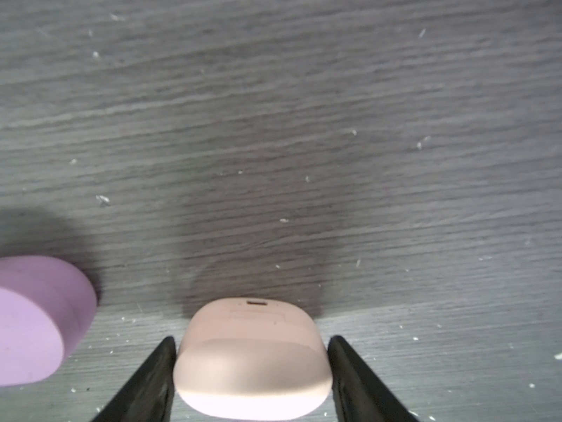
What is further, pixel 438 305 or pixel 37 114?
pixel 438 305

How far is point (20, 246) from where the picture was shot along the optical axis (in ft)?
0.272

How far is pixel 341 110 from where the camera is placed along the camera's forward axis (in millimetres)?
83

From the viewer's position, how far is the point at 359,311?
11.1 centimetres

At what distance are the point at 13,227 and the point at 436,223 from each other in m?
0.166

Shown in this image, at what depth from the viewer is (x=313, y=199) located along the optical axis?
0.091 meters

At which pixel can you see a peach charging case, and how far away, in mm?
[249,358], 80 mm

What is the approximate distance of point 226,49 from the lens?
0.073 m

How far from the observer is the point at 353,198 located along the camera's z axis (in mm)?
93

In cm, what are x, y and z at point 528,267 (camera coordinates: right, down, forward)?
(10.3, 2.2, 11.2)

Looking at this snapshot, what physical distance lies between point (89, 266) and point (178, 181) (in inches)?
2.07

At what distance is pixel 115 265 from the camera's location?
0.090 metres

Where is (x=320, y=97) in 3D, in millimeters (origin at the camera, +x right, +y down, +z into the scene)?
(13, -35, 80)

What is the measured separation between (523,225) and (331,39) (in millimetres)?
102

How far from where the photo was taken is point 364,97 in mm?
82

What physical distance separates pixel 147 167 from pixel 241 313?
0.061 meters

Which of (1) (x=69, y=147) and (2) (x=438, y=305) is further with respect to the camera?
(2) (x=438, y=305)
